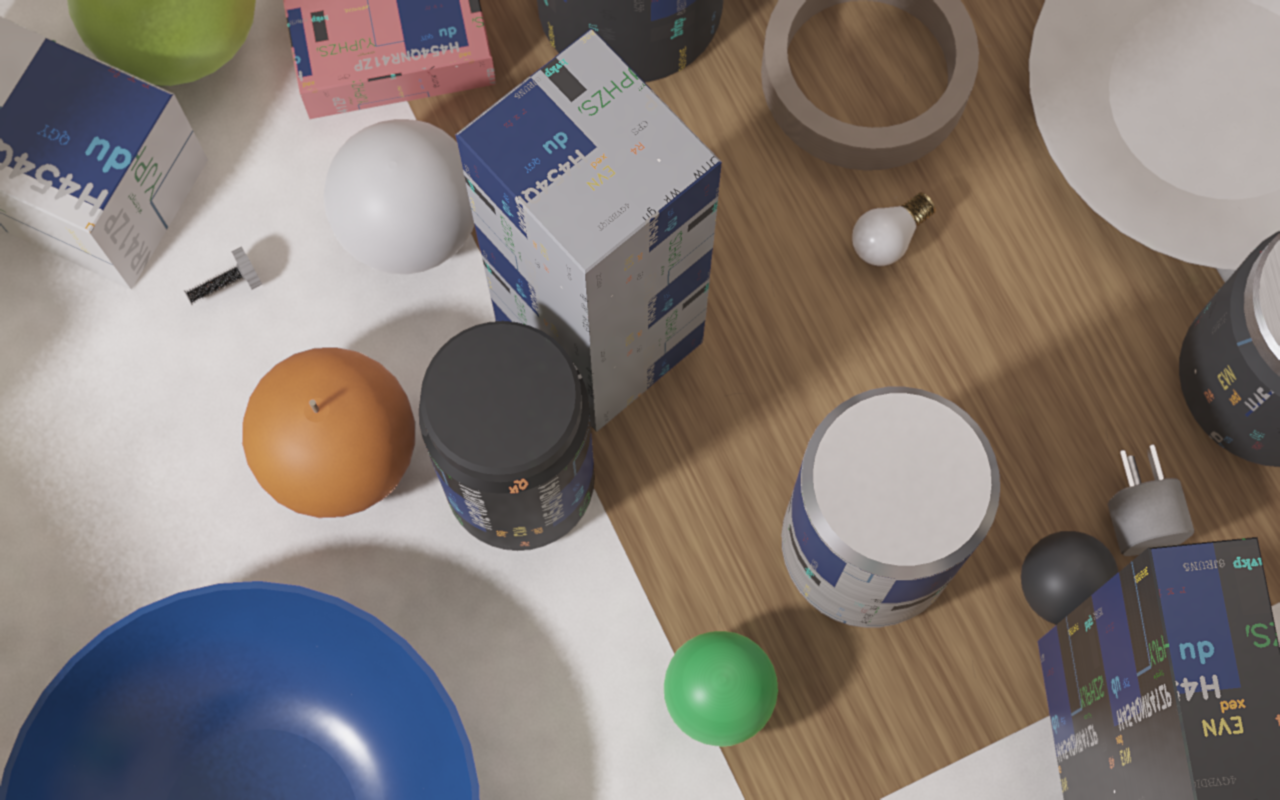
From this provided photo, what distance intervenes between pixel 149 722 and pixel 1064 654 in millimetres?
370

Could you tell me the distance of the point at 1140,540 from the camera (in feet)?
2.558

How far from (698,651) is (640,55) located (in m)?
0.267

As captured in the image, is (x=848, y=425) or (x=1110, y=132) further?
(x=1110, y=132)

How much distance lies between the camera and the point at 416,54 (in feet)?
2.780

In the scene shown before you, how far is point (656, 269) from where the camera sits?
2.287 feet

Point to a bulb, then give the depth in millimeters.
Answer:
(890, 230), 827 millimeters

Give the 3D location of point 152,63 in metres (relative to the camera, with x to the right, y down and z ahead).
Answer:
(-0.211, -0.146, 0.825)

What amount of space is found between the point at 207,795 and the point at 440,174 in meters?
0.272

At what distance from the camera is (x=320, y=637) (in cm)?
77.1

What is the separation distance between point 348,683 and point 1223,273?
1.383 feet

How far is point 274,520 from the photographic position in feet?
2.672

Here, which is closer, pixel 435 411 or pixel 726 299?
pixel 435 411

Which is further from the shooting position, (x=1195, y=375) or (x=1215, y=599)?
(x=1195, y=375)

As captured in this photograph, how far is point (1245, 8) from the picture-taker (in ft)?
2.892

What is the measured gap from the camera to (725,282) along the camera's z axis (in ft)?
2.776

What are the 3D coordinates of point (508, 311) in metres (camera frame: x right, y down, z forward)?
(-0.055, -0.037, 0.800)

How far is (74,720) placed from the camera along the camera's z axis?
0.757m
